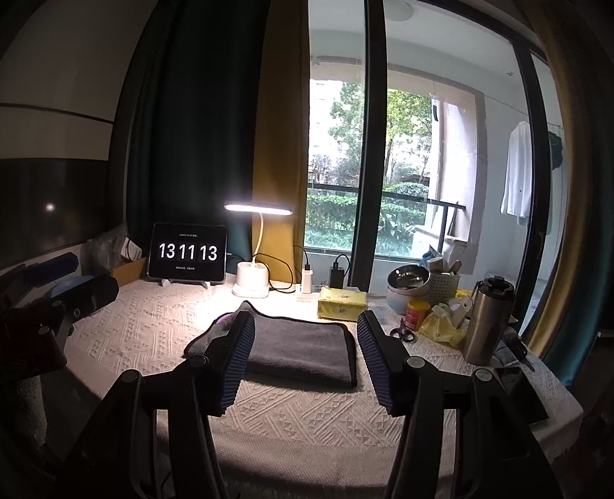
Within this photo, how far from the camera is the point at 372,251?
2.651 ft

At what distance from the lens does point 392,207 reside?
2.551 meters

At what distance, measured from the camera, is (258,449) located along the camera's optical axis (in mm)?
211

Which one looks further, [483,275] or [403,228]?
[403,228]

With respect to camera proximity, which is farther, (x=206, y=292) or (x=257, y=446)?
(x=206, y=292)

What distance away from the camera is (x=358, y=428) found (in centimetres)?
25.4

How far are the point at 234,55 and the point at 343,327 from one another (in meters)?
0.816

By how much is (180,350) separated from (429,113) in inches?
119.23

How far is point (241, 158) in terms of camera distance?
2.098 feet

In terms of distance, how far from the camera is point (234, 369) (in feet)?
0.270

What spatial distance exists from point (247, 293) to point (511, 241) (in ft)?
8.780

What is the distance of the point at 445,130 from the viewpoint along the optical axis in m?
2.268

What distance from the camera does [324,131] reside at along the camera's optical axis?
168.3cm

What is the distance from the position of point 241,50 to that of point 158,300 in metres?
0.761

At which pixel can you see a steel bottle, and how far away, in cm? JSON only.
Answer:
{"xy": [487, 320], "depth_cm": 34.5}

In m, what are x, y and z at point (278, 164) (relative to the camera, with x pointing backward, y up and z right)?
(-0.624, 0.232, -0.077)

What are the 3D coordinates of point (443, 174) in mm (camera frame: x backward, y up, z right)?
(-2489, 915, 1652)

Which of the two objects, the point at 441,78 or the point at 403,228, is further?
the point at 403,228
